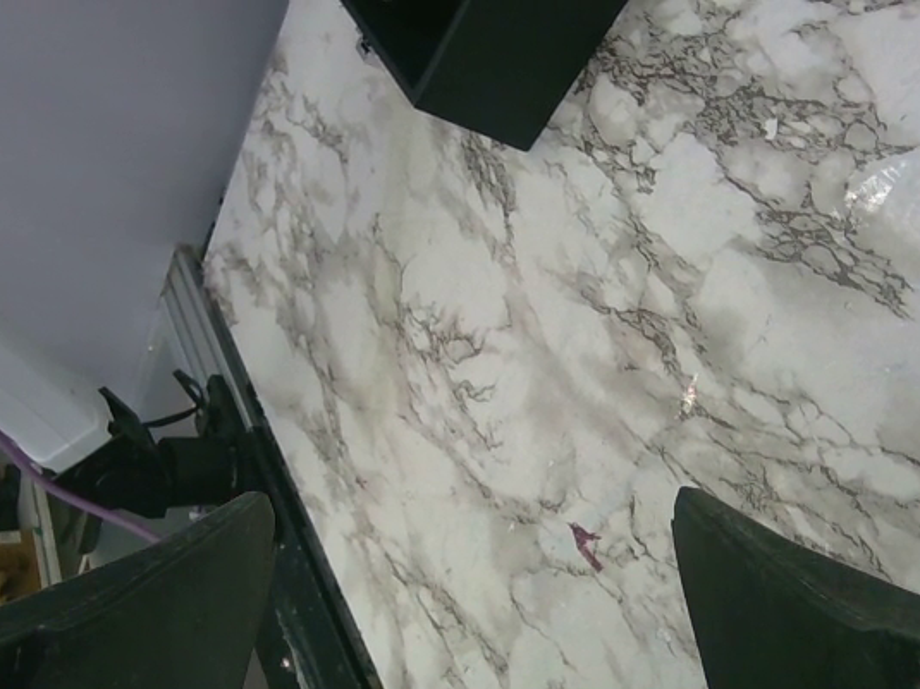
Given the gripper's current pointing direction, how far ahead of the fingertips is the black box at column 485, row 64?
9.4 inches
